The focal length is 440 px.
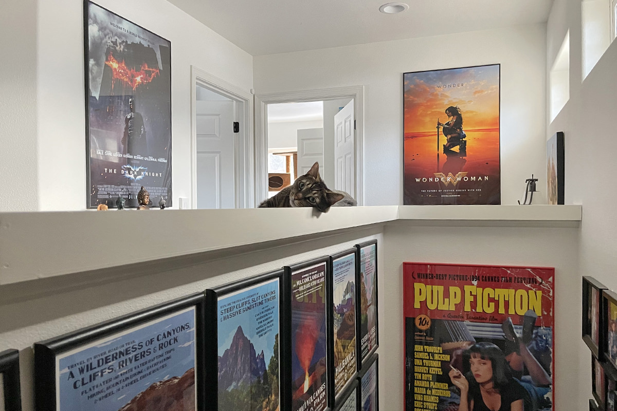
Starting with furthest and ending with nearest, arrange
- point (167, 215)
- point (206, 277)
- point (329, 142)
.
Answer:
point (329, 142), point (206, 277), point (167, 215)

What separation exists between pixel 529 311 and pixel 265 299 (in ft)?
5.08

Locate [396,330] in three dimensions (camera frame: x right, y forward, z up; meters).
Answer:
(0.48, 2.40, -0.68)

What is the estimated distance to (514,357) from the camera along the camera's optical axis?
2168 mm

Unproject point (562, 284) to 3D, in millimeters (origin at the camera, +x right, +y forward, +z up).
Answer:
(1220, 2119, -381)

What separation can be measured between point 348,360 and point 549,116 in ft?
8.26

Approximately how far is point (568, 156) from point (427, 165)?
140 centimetres

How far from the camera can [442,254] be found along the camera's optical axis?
2.31 meters

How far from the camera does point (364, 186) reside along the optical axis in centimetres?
388

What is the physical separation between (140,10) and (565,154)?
266 centimetres

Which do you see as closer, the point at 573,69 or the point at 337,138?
the point at 573,69

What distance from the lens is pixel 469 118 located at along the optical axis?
3.59 metres

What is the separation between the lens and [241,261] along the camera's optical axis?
1120 millimetres

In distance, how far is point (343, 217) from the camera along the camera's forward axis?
144 centimetres

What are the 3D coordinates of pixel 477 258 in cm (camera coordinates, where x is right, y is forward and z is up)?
(86, 225, -27)

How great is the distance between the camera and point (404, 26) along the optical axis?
3500mm

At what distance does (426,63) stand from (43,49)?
2.80 metres

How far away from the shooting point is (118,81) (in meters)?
2.52

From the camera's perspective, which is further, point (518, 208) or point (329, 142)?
point (329, 142)

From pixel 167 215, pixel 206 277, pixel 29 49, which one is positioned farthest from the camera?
pixel 29 49

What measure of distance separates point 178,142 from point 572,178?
242 centimetres

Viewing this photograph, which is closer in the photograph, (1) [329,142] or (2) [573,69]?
(2) [573,69]

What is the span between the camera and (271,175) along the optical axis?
24.9 ft
